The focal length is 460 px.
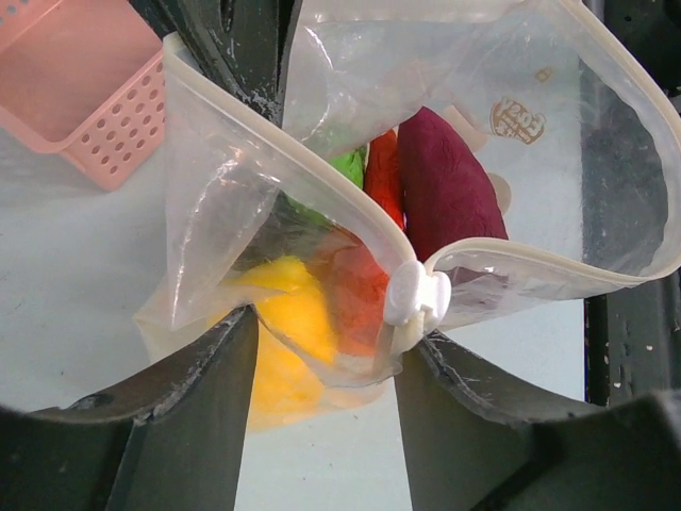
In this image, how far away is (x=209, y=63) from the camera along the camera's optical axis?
12.9 cm

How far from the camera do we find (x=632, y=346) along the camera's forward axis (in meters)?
0.335

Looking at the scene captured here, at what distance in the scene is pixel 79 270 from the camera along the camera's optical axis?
34.7 cm

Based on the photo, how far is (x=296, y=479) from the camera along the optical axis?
30.5 centimetres

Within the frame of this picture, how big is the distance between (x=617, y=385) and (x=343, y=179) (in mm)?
308

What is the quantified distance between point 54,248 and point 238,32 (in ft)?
0.983

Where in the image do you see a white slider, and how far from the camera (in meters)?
[416, 295], 0.108 meters

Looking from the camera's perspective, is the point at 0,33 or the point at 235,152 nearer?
the point at 235,152

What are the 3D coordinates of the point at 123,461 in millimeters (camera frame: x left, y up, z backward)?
(26, -24, -53)

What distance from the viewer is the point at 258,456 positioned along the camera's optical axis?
309 mm

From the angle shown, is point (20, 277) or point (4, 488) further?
point (20, 277)

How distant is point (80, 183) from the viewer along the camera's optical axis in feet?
1.215

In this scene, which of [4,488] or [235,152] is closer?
[4,488]

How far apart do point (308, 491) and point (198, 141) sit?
0.260m

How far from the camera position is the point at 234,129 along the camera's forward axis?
0.386 ft

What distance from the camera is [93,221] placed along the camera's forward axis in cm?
36.0

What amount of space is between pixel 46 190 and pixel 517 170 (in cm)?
39.0

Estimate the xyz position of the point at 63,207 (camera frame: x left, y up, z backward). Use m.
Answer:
(0.226, 0.039, -0.364)
